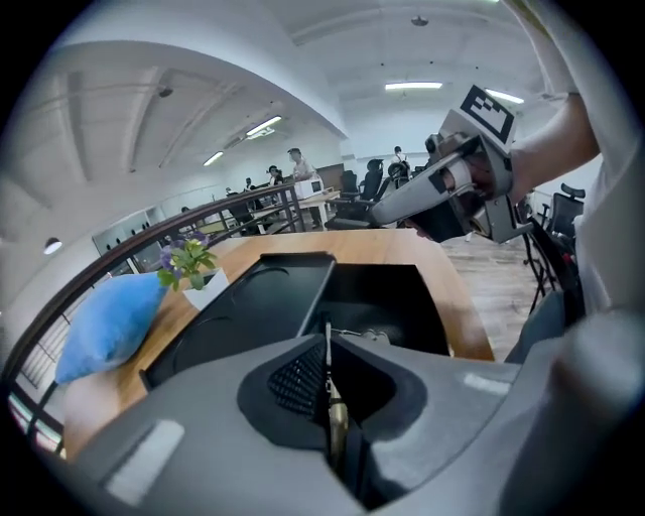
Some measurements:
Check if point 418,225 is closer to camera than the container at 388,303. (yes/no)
Yes
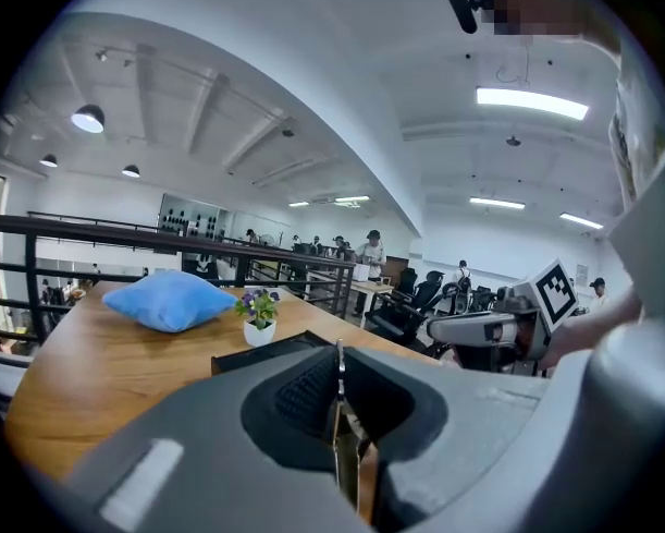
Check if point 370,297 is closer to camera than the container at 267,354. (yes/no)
No
